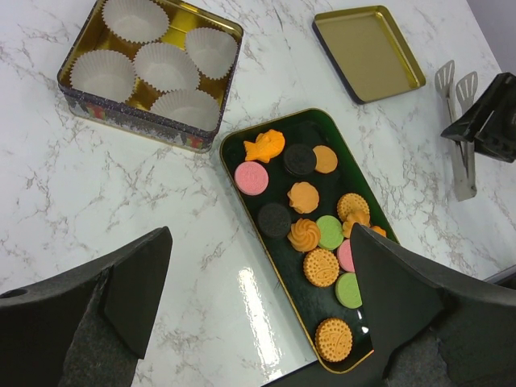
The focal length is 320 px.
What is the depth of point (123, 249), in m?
0.114
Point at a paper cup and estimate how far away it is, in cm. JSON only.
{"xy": [210, 47], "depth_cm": 41.8}
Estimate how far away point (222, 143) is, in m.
0.387
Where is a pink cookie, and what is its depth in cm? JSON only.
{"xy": [251, 177], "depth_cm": 40.0}
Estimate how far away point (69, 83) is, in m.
0.335
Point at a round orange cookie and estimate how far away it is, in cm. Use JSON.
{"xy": [334, 339], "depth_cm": 37.2}
